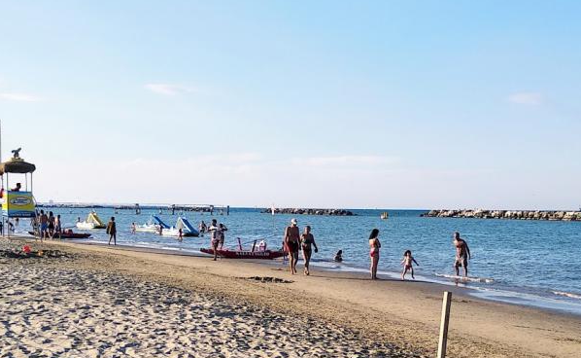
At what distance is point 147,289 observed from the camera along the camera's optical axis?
16024 mm

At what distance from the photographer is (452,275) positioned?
28.0m

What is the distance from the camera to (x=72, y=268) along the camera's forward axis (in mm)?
20463

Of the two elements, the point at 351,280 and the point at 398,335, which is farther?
the point at 351,280

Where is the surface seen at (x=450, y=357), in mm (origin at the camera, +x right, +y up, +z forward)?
(2613, -2913, 10075)

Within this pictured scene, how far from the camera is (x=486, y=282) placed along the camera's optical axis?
25611 millimetres

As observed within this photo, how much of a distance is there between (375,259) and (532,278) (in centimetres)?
823

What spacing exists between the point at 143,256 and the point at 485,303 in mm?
18482

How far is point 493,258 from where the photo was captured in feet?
130

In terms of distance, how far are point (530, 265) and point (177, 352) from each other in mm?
29593

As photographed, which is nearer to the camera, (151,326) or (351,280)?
(151,326)

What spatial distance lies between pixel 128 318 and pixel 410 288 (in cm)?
1247

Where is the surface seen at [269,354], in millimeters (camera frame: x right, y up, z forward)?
(-276, -2562, 9299)

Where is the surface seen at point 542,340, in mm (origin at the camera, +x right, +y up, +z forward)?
(5181, -3313, 12501)

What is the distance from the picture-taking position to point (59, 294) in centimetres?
1418

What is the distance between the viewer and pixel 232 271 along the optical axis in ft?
82.6

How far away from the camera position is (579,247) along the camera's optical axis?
5046cm

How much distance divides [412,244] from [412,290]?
125 ft

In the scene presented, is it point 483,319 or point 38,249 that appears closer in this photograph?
point 483,319

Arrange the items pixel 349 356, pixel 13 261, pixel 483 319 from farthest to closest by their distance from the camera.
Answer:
pixel 13 261 > pixel 483 319 > pixel 349 356

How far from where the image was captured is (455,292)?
21832 millimetres

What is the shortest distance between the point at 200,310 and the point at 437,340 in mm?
4737

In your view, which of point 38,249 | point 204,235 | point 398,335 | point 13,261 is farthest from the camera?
point 204,235
